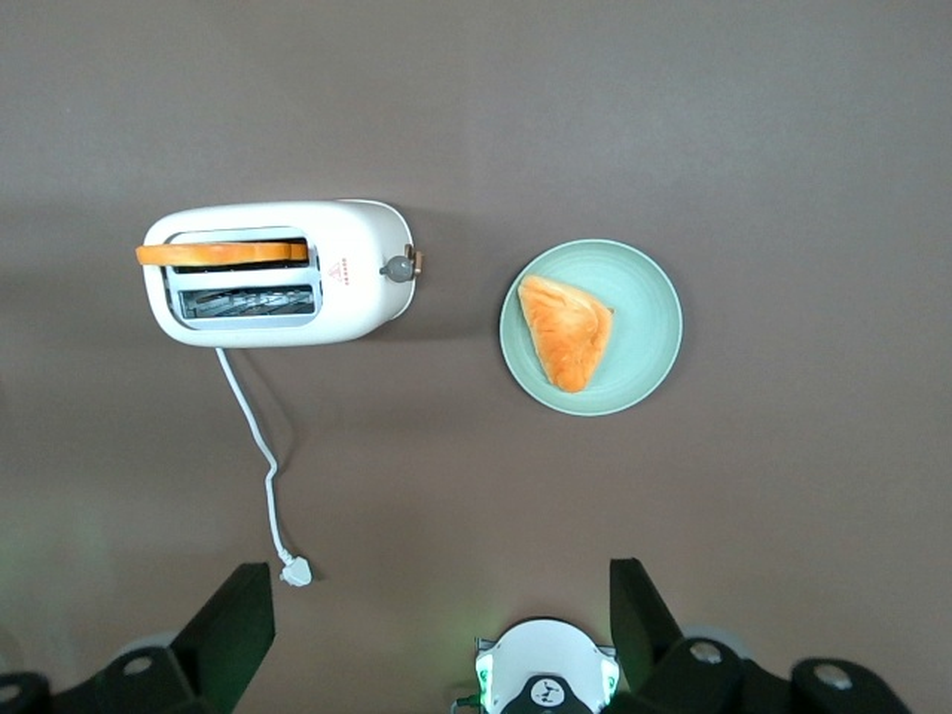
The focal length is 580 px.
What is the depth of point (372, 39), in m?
0.609
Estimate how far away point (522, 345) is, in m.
0.661
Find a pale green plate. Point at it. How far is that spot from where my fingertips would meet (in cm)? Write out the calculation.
Where the fingertips would meet: at (446, 555), depth ≈ 15.5 cm
Pale green plate: at (606, 268), depth ≈ 63.3 cm
Forward = object depth - fingertip depth = 63.3 - 15.5 = 47.8 cm
Right of the fingertips ≈ 14.7 cm
Down from the fingertips ≈ -15.3 cm
Distance = √(forward² + right² + down²) = √(47.8² + 14.7² + (-15.3)²) = 52.3 cm
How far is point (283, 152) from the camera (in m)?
0.645
